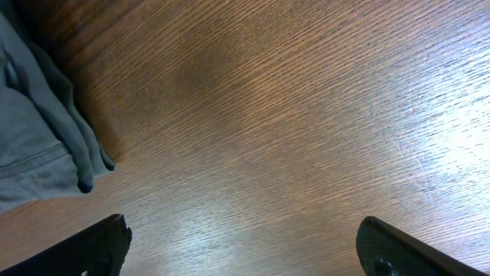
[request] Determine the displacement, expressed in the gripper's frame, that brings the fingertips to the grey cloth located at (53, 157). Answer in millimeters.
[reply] Left by 153mm, then down by 26mm, then forward by 101mm.
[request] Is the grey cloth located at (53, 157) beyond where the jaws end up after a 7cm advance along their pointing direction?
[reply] Yes.
